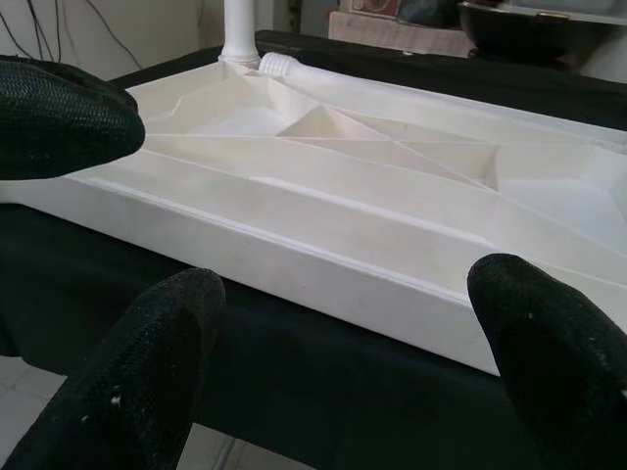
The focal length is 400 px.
more distant of the point at <68, 109> / the point at <337, 386> = the point at <337, 386>
more distant of the point at <416, 16> / the point at <528, 374> = the point at <416, 16>
more distant of the point at <304, 365> / the point at <569, 356> = the point at <304, 365>
